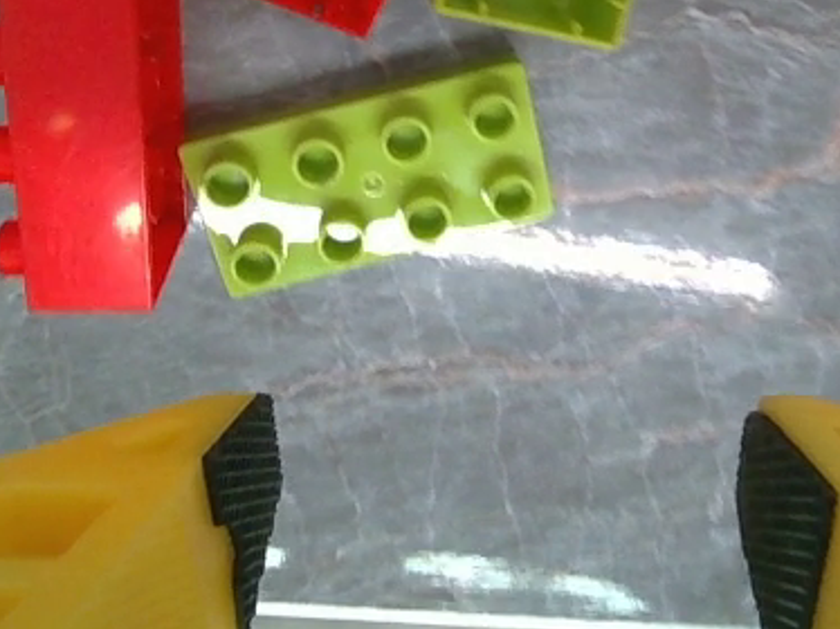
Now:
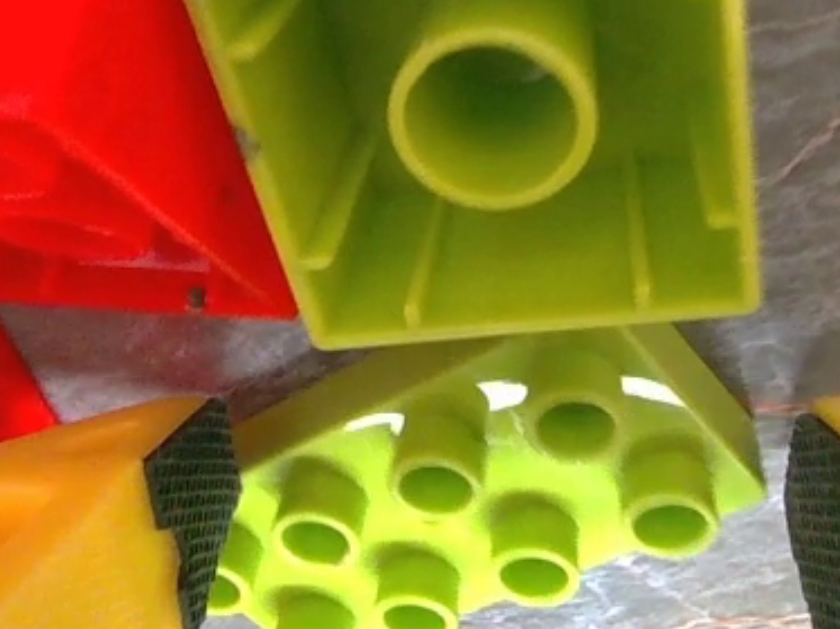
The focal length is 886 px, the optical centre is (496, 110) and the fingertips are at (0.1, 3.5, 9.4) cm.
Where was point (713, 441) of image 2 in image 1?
[541, 167]
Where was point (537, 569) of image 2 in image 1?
[433, 217]
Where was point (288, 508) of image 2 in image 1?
[303, 139]
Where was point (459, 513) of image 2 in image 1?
[416, 158]
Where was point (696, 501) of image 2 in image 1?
[531, 187]
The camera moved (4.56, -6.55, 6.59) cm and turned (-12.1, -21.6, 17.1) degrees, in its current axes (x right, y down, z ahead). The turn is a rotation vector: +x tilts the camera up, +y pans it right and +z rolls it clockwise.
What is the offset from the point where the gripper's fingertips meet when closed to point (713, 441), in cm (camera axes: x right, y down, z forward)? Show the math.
Match in image 1: (541, 167)
Lens distortion: small
With the camera's turn undone = (541, 167) rotated by (12.1, 21.6, -17.1) degrees = (886, -96)
Shift in y = -96 - 441 = -537 px
Pixels from centre = -96 - 110 = -206 px
Depth = (focal length * move down - pixels from centre * move ahead) / shift = (886 * (-6.55) - (-206) * 6.59) / (-537) = (-5803.3 - (-1357.54)) / (-537) = -4445.76 / (-537) = 8.3 cm
Right of the camera = (x - centre x) * depth / focal length = (713 - 496) * 8.3 / 886 = 2.0 cm
Down from the camera = (y - centre y) * depth / focal length = (441 - 110) * 8.3 / 886 = 3.1 cm
From the fingertips = (right, down, depth) - fingertips = (2.0, 3.1, 8.3) - (0.1, 3.5, 9.4) = (1.9, -0.4, -1.1) cm
Between the fingers? yes
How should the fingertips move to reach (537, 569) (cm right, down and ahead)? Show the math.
Match in image 1: (433, 217)
Lens distortion: small
With the camera's turn undone = (433, 217) rotated by (12.1, 21.6, -17.1) degrees = (779, -7)
Shift in y = -7 - 569 = -576 px
Pixels from centre = -7 - 110 = -117 px
Depth = (focal length * move down - pixels from centre * move ahead) / shift = (886 * (-6.55) - (-117) * 6.59) / (-576) = (-5803.3 - (-771.03)) / (-576) = -5032.27 / (-576) = 8.7 cm
Right of the camera = (x - centre x) * depth / focal length = (537 - 496) * 8.7 / 886 = 0.4 cm
Down from the camera = (y - centre y) * depth / focal length = (569 - 110) * 8.7 / 886 = 4.5 cm
From the fingertips = (right, down, depth) - fingertips = (0.4, 4.5, 8.7) - (0.1, 3.5, 9.4) = (0.3, 1.0, -0.7) cm
Between the fingers? yes
